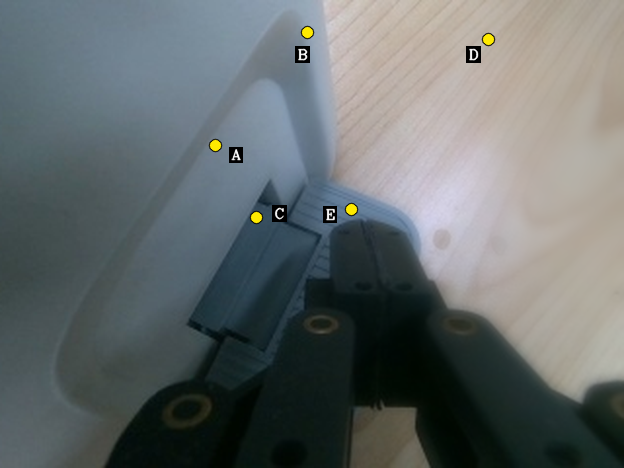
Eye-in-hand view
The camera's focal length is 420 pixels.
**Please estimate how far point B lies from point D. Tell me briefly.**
The Euclidean distance from point B to point D measures 104 millimetres.

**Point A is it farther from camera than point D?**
no

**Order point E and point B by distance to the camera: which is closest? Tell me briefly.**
For point E versus point B, closer to the camera is point B.

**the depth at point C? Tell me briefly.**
Point C has a depth from the camera of 109 millimetres.

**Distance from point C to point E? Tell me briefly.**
The real-world distance between point E and point C is approximately 30 millimetres.

